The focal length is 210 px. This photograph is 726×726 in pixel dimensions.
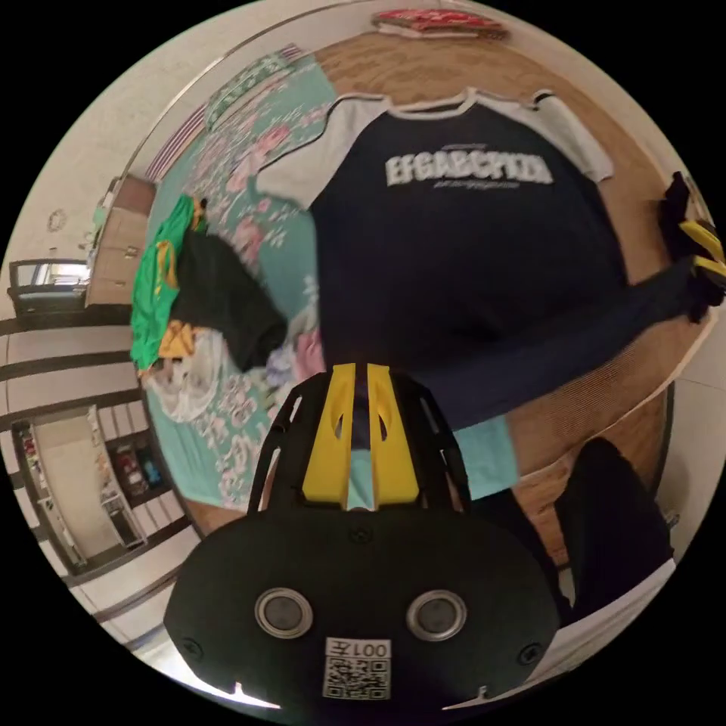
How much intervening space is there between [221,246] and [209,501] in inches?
38.16

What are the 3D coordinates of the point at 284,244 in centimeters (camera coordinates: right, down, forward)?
(-18.8, -28.8, 42.2)

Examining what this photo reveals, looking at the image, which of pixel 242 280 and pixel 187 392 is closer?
pixel 242 280

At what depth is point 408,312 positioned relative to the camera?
351 millimetres

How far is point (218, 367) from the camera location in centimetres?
52.5

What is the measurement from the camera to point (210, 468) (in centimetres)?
61.1

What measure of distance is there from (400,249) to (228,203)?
0.652 m

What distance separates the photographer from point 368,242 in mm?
362

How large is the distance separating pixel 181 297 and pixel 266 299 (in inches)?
14.68

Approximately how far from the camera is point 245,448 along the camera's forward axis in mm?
521

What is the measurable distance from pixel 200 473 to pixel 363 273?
0.952 m

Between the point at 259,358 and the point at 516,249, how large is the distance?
1.586ft

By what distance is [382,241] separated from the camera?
1.162 feet

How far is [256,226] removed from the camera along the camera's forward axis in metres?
0.446

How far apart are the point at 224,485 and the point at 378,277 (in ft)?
2.660

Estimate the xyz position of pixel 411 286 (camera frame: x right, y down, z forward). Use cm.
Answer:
(7.8, -14.3, 34.5)

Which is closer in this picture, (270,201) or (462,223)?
(462,223)

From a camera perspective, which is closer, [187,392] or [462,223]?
[462,223]

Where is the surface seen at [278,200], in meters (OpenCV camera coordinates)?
(-0.227, -0.439, 0.424)

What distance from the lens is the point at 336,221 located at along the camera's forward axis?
1.243ft

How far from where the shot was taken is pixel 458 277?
0.321 m
